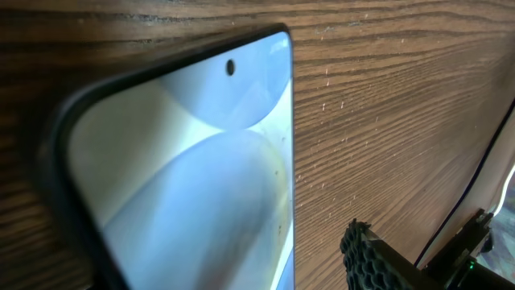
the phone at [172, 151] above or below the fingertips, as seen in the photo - Above.
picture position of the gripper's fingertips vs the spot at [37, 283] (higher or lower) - Higher.
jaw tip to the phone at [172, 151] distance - 4.7 centimeters.
